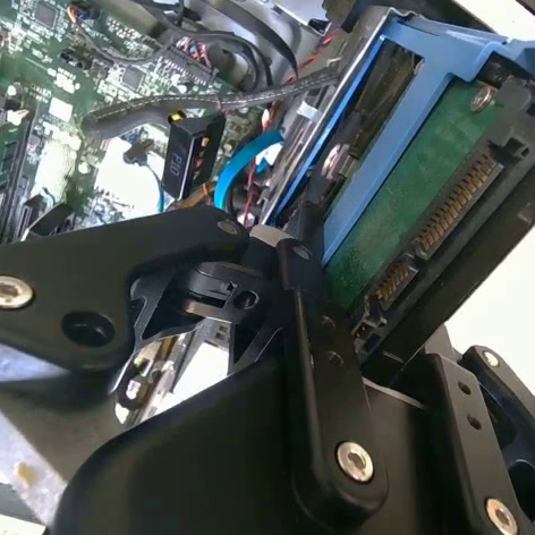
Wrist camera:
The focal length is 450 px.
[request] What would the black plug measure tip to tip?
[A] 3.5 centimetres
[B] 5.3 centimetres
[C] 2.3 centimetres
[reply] [C]
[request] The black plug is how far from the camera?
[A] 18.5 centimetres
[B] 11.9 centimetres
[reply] [B]
